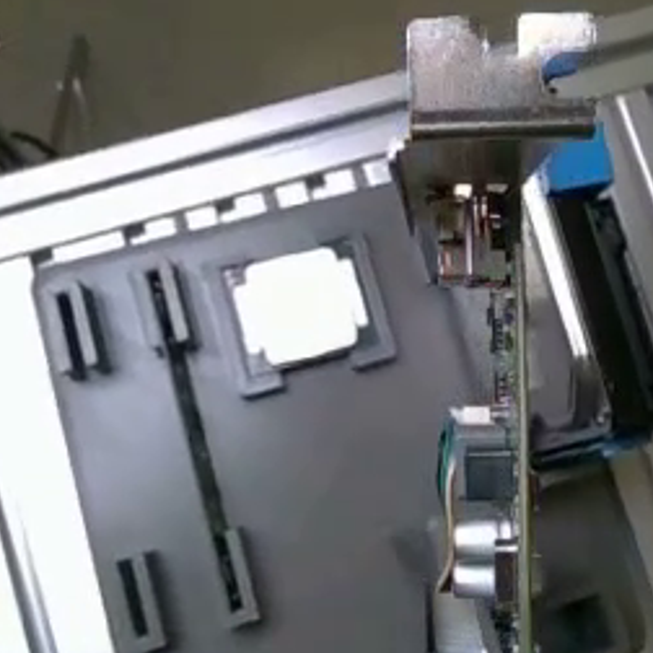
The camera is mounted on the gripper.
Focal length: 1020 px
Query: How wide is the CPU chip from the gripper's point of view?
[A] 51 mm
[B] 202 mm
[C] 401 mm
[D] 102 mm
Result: A
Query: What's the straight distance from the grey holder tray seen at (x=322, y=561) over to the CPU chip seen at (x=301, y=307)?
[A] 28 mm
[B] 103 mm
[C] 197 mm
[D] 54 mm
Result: B
